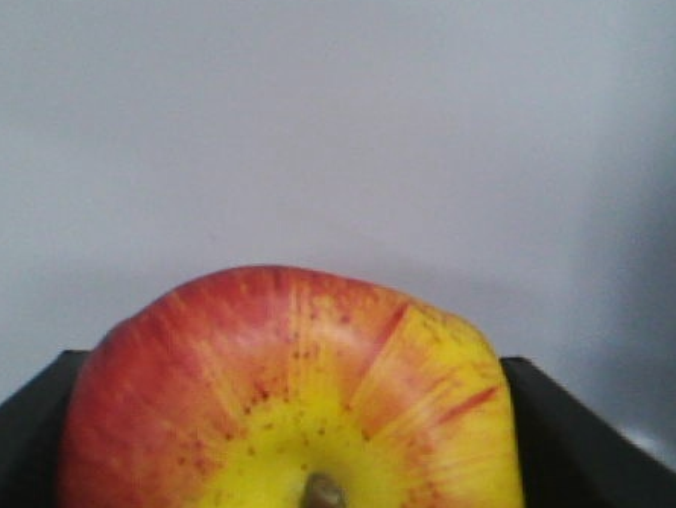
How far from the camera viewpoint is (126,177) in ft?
0.534

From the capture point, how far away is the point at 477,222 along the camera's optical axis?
16.5 cm

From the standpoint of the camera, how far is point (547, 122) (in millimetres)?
159

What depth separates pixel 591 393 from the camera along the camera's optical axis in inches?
6.90

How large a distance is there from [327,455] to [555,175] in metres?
0.099

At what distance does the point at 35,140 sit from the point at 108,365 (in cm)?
8.0

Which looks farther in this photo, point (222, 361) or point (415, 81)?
point (415, 81)

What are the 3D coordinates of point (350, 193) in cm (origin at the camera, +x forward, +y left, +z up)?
(16.3, -0.3, 1.3)

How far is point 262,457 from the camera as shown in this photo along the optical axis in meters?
0.083

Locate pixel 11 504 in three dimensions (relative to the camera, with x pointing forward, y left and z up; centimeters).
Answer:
(8.5, 3.7, -2.8)

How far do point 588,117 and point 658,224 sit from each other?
27mm

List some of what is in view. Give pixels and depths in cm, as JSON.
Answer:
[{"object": "apple", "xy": [293, 444], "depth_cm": 8.2}]

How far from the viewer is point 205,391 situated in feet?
0.318

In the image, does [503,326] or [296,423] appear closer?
[296,423]

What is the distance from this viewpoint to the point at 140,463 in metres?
0.094

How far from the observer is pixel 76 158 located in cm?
16.2

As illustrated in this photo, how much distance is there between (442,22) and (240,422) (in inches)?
4.02

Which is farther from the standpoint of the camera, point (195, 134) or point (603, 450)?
point (195, 134)
